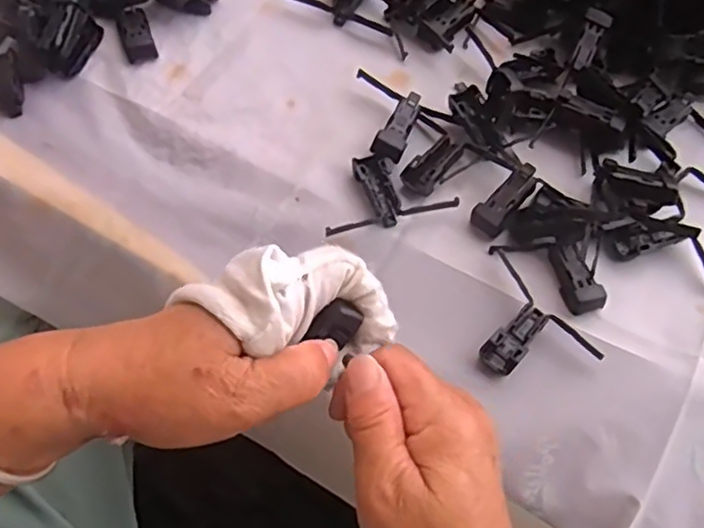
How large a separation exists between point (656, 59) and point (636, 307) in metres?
0.176

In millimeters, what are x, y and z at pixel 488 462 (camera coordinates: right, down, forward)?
(55, 79, 256)

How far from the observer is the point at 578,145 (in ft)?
1.411

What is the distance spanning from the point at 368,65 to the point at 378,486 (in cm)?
30.4

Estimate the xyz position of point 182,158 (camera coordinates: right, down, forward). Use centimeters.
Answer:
(-10.9, -6.8, 42.0)

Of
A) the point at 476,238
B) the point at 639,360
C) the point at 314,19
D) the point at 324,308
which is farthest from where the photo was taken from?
the point at 314,19

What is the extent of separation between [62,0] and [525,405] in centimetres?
38.4

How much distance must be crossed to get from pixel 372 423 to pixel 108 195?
0.243 m

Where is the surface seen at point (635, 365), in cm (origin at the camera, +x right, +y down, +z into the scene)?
(15.9, 5.7, 35.7)

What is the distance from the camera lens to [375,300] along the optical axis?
0.930 ft

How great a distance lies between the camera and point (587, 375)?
0.356m

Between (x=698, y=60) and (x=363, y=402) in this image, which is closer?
(x=363, y=402)

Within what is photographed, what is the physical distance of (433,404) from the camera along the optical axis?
0.851 feet

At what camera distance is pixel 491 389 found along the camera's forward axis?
35.8 cm

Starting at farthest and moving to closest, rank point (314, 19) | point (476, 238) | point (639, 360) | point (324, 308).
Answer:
1. point (314, 19)
2. point (476, 238)
3. point (639, 360)
4. point (324, 308)

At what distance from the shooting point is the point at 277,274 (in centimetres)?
24.9

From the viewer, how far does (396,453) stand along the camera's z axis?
25.3 cm

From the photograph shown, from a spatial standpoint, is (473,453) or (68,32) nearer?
(473,453)

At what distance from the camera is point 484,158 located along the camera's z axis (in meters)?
0.421

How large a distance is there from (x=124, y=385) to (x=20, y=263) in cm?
21.6

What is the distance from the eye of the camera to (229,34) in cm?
46.4

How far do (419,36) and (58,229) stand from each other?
0.278 meters

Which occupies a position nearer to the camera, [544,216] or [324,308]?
[324,308]
